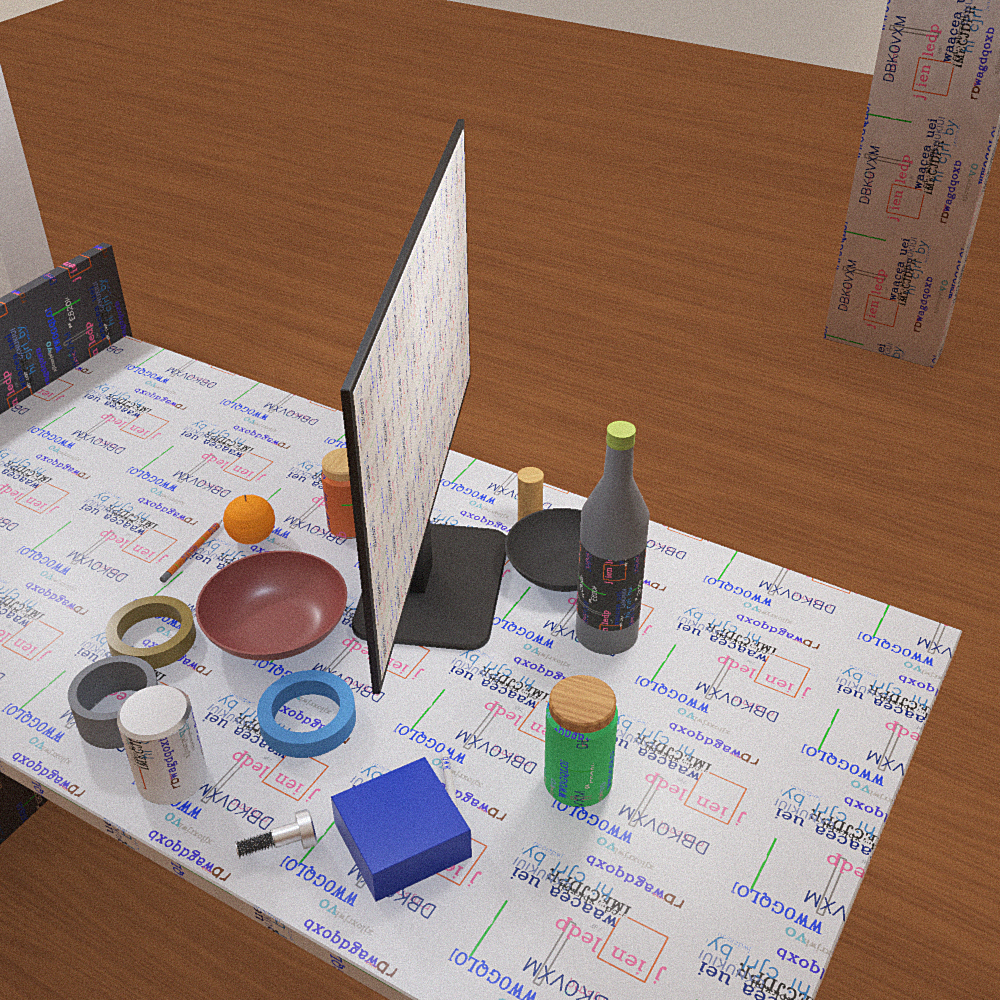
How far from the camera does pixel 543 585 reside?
4.789ft

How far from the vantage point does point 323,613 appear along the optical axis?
145.8 centimetres

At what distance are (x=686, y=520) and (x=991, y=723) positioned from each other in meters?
0.811

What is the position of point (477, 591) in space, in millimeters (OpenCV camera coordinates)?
(-28, 114, 1486)

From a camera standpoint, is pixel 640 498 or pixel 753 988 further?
pixel 640 498

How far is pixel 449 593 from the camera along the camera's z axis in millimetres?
1484

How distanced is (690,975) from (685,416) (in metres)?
2.178

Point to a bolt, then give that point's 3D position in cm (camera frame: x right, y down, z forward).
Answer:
[281, 836], at (-21.8, 33.5, 118.6)

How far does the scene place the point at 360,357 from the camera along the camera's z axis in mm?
1013

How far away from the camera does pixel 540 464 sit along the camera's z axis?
2.988 m

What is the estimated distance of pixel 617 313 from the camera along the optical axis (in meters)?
3.571

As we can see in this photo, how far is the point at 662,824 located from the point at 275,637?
513mm

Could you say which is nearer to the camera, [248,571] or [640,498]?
[640,498]

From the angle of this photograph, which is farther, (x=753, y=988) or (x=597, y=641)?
(x=597, y=641)

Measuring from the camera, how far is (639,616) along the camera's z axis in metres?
1.410

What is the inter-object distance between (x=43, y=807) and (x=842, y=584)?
1.701 m

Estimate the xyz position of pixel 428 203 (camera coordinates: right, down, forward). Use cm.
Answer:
(-7.5, -31.1, 125.1)

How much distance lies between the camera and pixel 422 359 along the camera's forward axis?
1.284 meters
